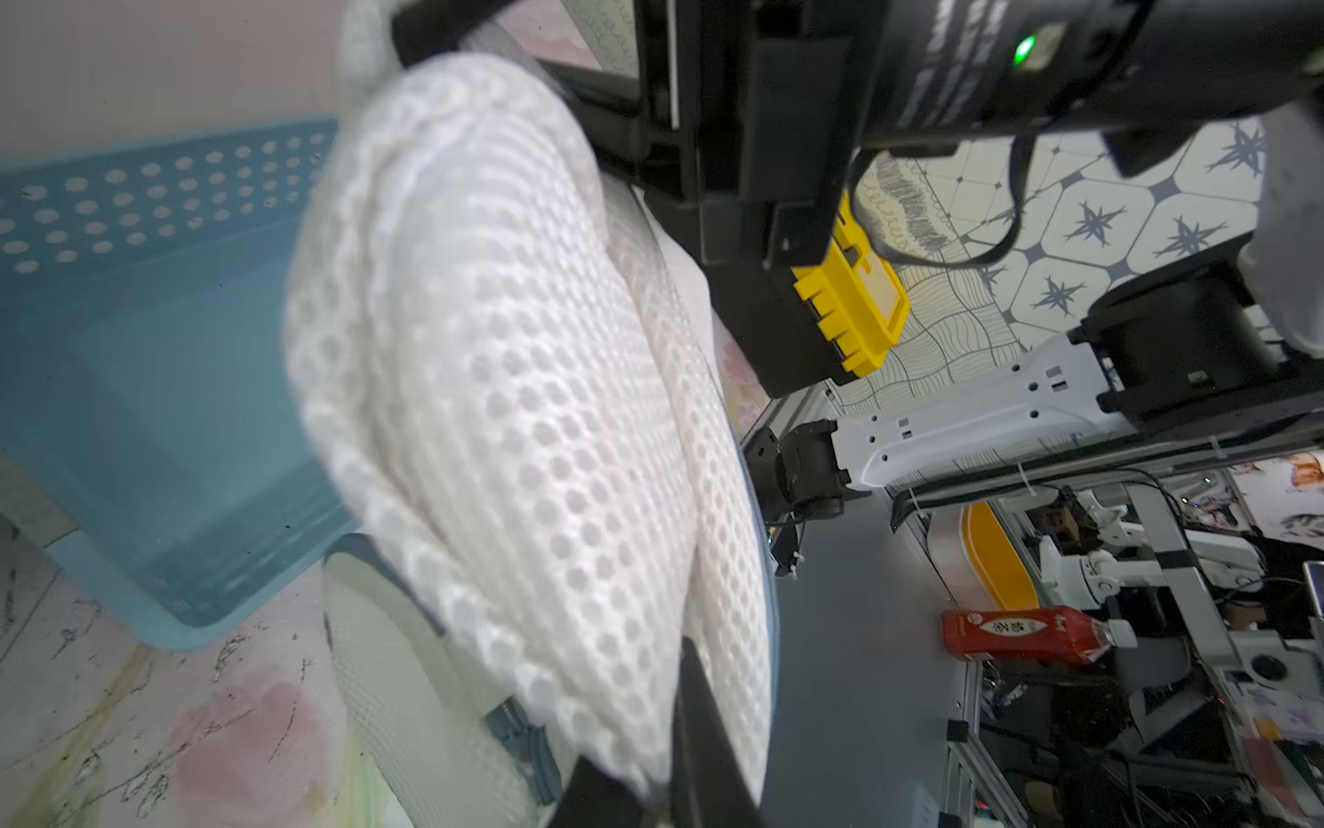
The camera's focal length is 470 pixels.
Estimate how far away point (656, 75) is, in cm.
10.7
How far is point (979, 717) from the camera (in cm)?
75.4
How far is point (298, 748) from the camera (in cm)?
26.5
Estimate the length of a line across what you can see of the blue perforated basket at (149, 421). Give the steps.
Physical span ≈ 23.8 cm
Edge pixels: (159, 143), (185, 648)
Apparent span = √((185 − 159)² + (648 − 143)²) = 506 px
